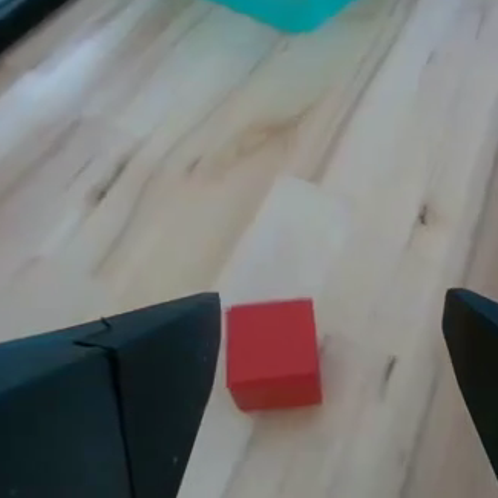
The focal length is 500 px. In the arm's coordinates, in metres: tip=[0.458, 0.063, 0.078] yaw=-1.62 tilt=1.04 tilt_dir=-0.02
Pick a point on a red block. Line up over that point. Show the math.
Red block: pixel (271, 345)
Where the gripper would land: (328, 432)
Gap right in the picture ≈ -0.018 m
Gap up in the picture ≈ 0.019 m
Picture right, in the arm's axes = (cos(yaw), sin(yaw)) = (cos(-1.62), sin(-1.62)) = (-0.049, -0.999)
Picture up, in the arm's axes = (-sin(yaw), cos(yaw)) = (0.999, -0.049)
Move = gap right × picture right + gap up × picture up = -0.018 × (-0.049, -0.999) + 0.019 × (0.999, -0.049) = (0.020, 0.017) m
New position = tip + move = (0.458, 0.063) + (0.020, 0.017) = (0.478, 0.080) m
Distance to move = √(0.020² + 0.017²) = 0.026 m
Lined up before moving (within 0.02 m)? 0.026 ≥ 0.02, so no
